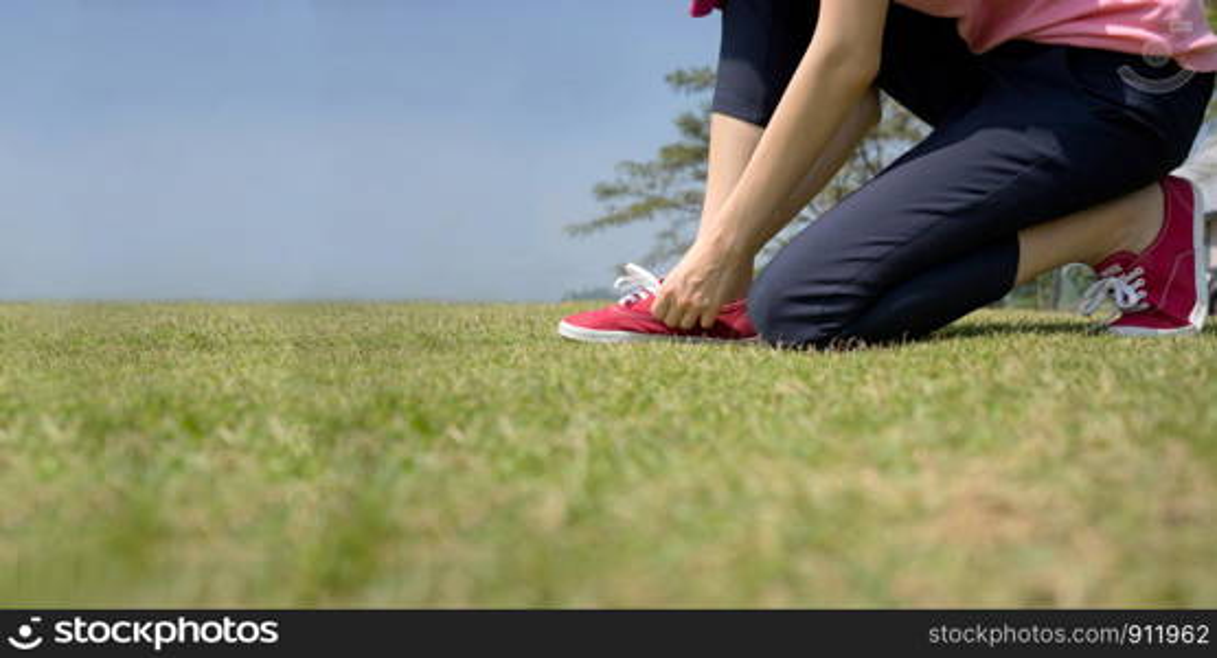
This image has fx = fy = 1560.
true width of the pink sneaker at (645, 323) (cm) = 7
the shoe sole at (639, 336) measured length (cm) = 23
